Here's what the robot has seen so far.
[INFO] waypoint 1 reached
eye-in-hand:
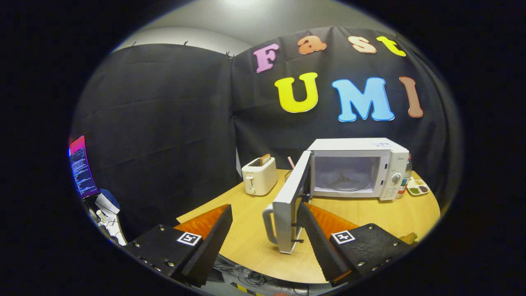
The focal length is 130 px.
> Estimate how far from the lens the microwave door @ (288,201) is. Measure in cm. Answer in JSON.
{"estimate_cm": 19.7}
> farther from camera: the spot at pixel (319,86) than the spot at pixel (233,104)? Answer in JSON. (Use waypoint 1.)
{"estimate": false}
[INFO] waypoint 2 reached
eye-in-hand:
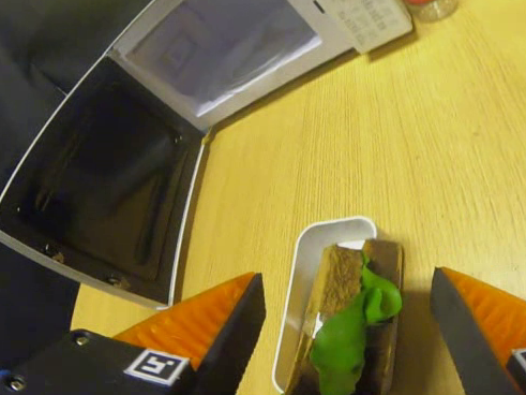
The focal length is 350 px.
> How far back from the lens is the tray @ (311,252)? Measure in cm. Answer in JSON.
{"estimate_cm": 28.3}
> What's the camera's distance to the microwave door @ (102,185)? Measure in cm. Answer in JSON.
{"estimate_cm": 41.0}
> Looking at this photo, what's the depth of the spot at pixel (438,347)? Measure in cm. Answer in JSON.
{"estimate_cm": 19.5}
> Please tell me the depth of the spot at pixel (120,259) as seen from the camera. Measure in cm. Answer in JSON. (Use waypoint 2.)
{"estimate_cm": 39.4}
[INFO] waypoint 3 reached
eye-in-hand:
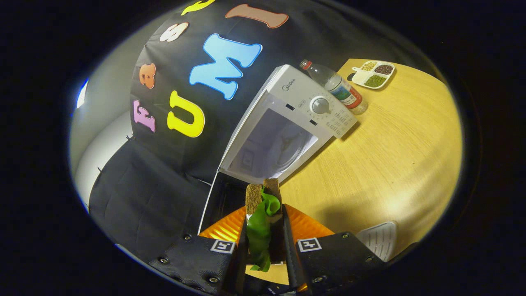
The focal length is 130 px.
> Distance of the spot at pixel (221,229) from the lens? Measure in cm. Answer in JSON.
{"estimate_cm": 8.3}
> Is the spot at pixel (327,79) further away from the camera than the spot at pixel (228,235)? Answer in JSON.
{"estimate": true}
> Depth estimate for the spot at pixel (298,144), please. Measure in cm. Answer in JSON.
{"estimate_cm": 41.5}
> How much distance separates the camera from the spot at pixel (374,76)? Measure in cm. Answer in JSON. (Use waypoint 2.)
{"estimate_cm": 37.0}
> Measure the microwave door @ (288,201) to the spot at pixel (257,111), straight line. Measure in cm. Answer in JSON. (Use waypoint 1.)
{"estimate_cm": 94.8}
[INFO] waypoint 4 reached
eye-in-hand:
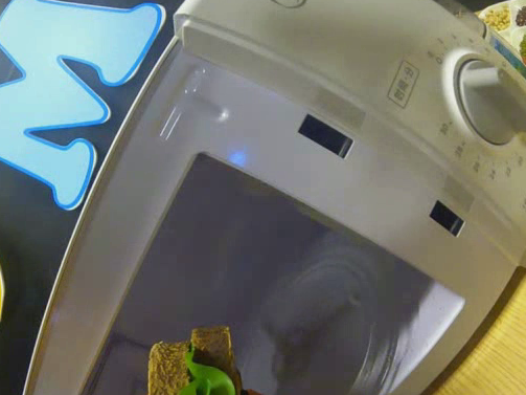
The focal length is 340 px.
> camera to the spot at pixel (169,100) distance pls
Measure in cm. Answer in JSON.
{"estimate_cm": 11.8}
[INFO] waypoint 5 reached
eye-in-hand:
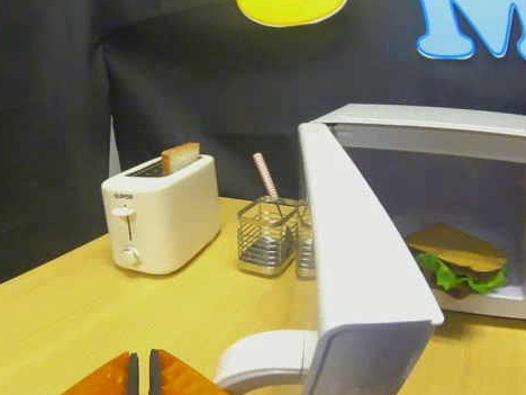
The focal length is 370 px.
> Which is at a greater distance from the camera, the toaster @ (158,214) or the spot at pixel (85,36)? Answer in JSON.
{"estimate": "spot at pixel (85,36)"}
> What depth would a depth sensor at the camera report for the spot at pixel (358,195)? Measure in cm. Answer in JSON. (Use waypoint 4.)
{"estimate_cm": 13.6}
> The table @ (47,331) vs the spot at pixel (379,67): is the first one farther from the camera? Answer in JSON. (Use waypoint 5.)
{"estimate": false}
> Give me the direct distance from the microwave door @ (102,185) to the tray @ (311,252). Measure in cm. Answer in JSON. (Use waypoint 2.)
{"estimate_cm": 27.9}
